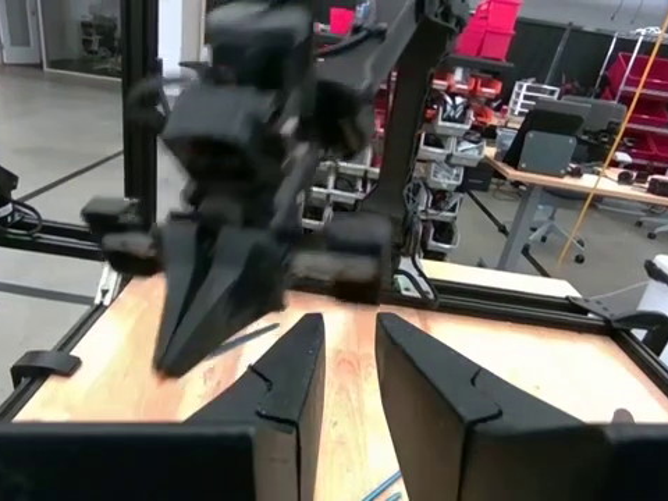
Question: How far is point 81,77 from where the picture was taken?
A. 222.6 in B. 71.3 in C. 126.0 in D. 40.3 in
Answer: A

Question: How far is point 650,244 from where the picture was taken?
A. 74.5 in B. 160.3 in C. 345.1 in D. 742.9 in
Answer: B

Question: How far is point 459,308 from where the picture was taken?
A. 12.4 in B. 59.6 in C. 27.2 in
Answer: C

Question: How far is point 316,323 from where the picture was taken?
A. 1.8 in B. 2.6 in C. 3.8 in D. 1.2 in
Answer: C

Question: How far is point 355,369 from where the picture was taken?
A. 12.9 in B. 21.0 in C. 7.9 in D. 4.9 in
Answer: B

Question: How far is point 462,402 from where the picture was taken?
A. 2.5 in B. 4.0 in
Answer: A

